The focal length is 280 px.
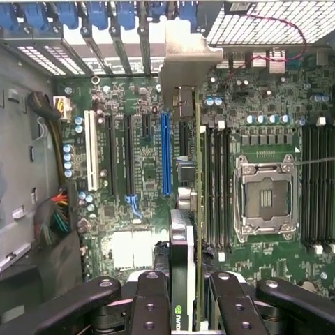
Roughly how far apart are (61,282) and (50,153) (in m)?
0.131

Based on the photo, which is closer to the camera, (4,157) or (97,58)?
(4,157)

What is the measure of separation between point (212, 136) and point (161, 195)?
8.9cm

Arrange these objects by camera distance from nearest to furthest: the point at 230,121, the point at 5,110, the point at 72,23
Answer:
the point at 72,23 → the point at 5,110 → the point at 230,121

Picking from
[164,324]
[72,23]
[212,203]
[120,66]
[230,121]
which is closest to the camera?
[164,324]

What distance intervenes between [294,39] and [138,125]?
0.586 feet

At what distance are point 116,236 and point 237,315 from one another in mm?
250

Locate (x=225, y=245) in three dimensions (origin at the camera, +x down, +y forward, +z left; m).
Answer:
(0.092, 0.320, -0.068)

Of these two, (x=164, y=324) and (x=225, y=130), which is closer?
(x=164, y=324)

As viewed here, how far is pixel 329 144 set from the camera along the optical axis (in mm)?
316

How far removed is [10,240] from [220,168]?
0.216 metres

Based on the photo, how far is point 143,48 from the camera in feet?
0.746

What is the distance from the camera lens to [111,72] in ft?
0.958

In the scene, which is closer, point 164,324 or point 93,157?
point 164,324

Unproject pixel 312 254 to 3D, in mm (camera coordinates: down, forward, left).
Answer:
(105, 327, -175)

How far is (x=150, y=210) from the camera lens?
31.6 cm

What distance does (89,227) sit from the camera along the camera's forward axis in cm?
31.4

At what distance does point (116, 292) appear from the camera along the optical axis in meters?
0.094

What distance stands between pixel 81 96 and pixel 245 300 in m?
0.277

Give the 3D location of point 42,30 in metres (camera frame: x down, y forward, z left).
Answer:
(-0.096, 0.192, 0.088)

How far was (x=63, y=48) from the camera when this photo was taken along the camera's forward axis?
0.216 meters

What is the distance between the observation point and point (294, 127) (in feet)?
1.038

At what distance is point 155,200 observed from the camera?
0.315m
